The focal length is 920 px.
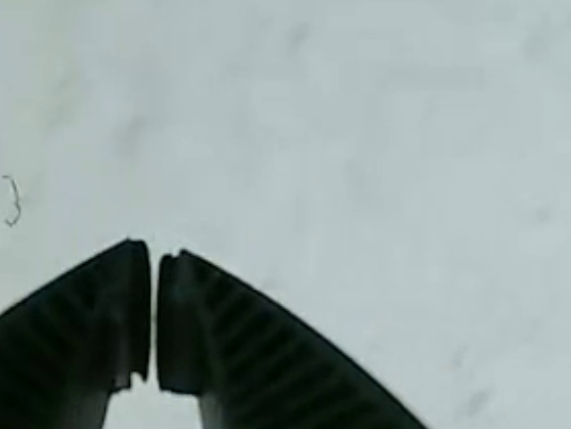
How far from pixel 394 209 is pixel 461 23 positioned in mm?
56

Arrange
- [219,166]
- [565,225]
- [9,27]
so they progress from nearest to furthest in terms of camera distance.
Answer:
[9,27]
[219,166]
[565,225]

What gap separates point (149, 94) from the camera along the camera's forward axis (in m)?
0.244

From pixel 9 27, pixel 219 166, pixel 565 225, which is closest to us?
pixel 9 27

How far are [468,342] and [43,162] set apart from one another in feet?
0.465

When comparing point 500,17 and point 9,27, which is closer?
point 9,27

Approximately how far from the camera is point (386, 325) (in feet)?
0.933

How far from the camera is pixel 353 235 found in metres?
0.272

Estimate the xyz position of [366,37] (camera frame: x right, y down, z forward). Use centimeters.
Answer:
(2.2, -4.9, 25.5)

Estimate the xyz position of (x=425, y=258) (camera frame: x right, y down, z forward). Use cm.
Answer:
(4.2, 1.3, 28.1)

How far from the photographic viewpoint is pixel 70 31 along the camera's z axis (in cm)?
23.3

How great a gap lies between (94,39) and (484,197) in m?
0.124

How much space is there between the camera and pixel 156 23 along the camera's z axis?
0.238m

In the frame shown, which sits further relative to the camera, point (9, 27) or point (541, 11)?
point (541, 11)

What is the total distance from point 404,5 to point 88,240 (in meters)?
0.109

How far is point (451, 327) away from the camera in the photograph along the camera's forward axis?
11.43 inches

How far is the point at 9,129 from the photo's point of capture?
0.778 ft

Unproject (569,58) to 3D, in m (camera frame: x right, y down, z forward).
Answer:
(0.082, -0.046, 0.273)

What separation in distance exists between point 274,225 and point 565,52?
9.8 cm

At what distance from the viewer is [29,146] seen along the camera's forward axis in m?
0.240

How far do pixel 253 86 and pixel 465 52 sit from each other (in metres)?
0.062

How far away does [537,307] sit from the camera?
29.7 cm
